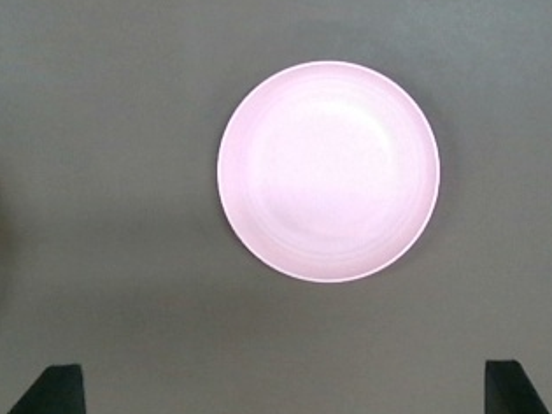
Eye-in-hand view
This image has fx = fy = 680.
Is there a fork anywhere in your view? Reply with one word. No
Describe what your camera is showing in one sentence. A round, pale pink plate sits on a plain grey surface, with two dark gripper tips visible at the bottom corners.
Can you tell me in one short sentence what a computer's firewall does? A firewall monitors network traffic and blocks connections that its rules don't allow.
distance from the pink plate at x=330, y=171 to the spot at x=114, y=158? 20.0 cm
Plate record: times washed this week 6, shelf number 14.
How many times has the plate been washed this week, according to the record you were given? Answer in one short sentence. The plate has been washed 6 times this week.
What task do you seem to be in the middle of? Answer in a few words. Possibly reaching for a plate.
